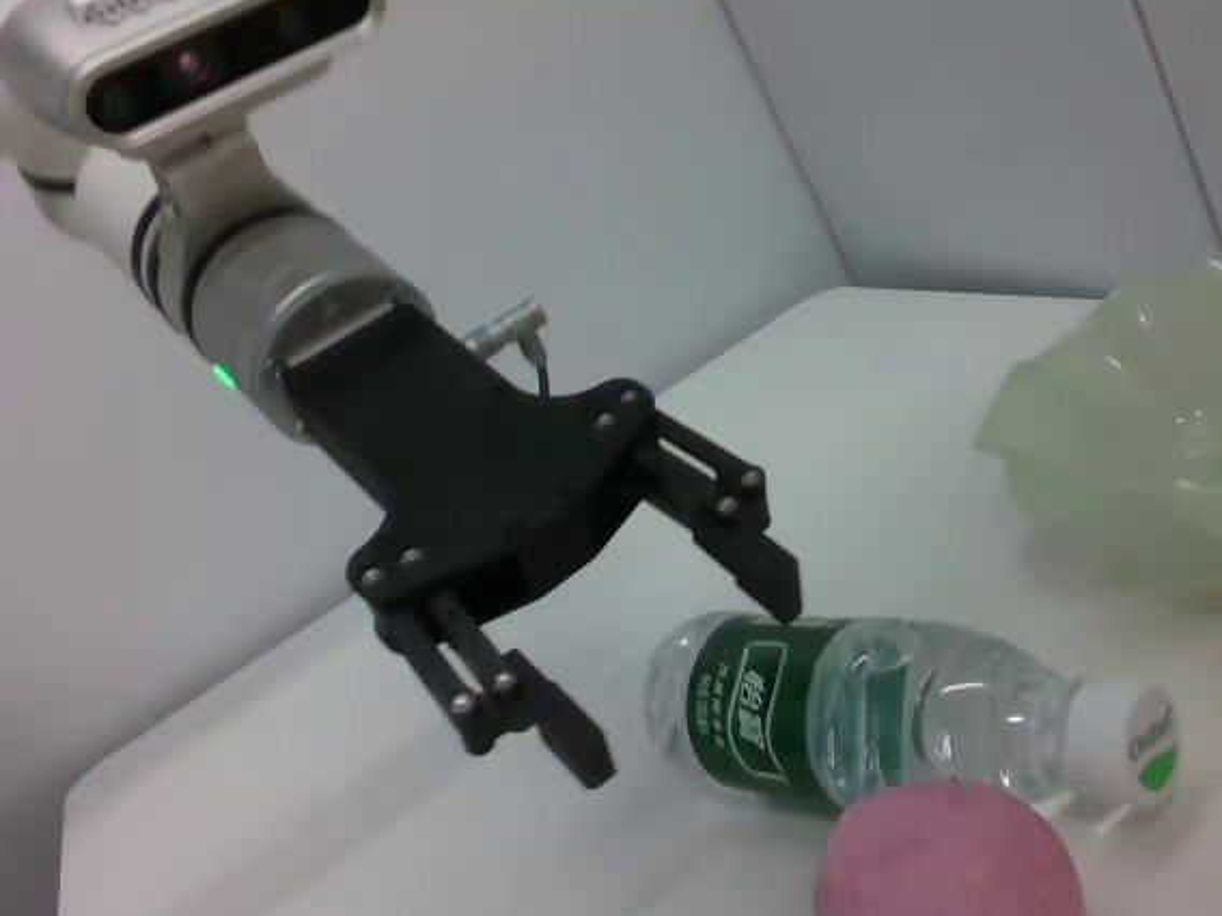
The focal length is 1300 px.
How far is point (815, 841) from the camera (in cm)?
42.3
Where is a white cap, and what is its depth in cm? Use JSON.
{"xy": [1123, 725], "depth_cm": 33.7}
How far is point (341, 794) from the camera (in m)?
0.611
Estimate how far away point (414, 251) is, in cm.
83.9
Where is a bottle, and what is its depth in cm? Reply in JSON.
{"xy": [822, 714], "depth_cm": 38.6}
